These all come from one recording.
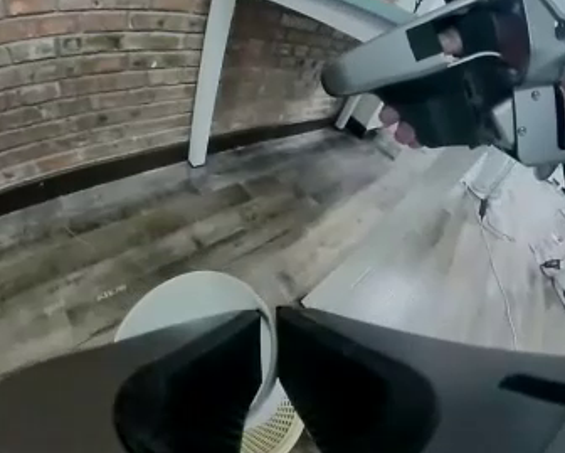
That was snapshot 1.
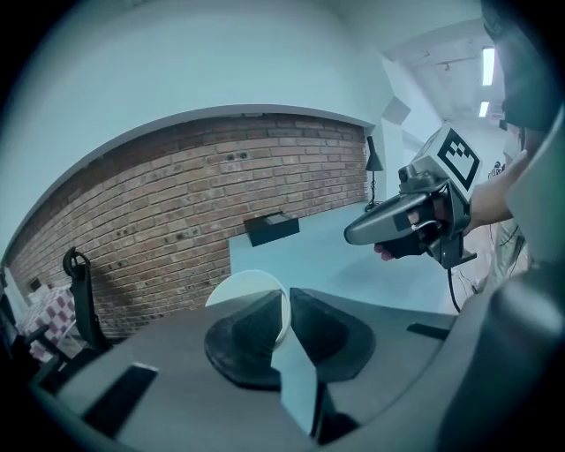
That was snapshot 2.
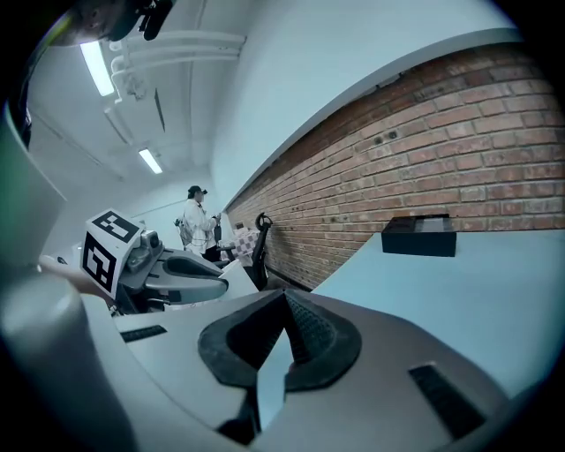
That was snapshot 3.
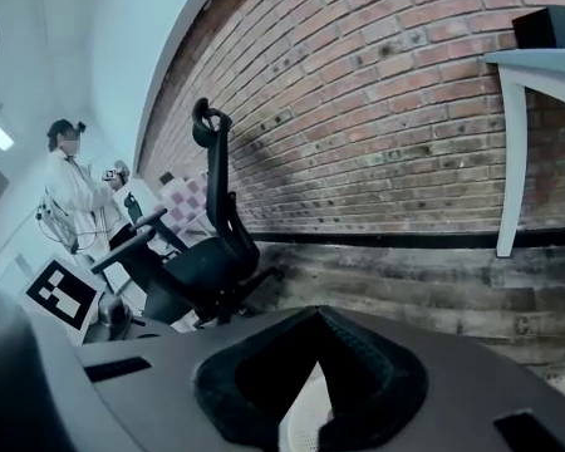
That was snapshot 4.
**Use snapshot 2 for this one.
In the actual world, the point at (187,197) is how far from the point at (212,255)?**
around 36.2 cm

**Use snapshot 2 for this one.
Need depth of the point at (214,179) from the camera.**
around 65.6 cm

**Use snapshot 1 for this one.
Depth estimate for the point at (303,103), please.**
around 126.2 cm

